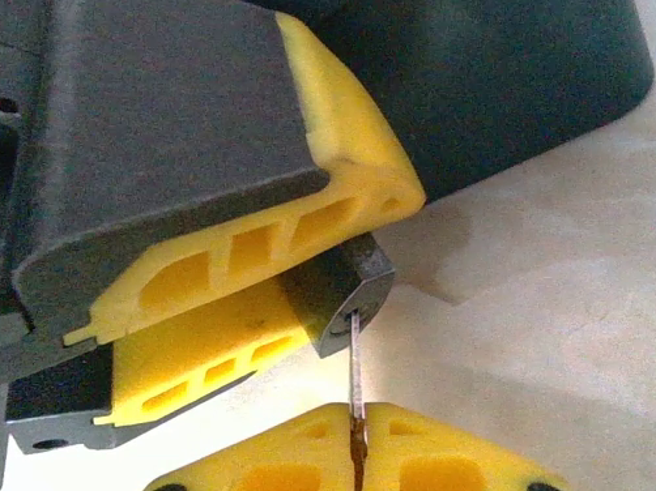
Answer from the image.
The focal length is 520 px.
> Using depth, how far is the surface at x=357, y=448 from the small dark grey block seen at x=352, y=287?
A. 6.8 inches
B. 1.2 inches
C. 3.9 inches
D. 2.2 inches
B. 1.2 inches
> Say which is nearer to the lens: the small dark grey block seen at x=352, y=287 or the surface at x=357, y=448.
A. the small dark grey block seen at x=352, y=287
B. the surface at x=357, y=448
B. the surface at x=357, y=448
> Looking at this photo, is the surface at x=573, y=235 or the surface at x=278, y=144 farther from where the picture was taken?
A. the surface at x=573, y=235
B. the surface at x=278, y=144
A. the surface at x=573, y=235
> How far is the surface at x=367, y=387 from me, looking through this camera?
A. 4.7 inches
B. 2.2 inches
A. 4.7 inches
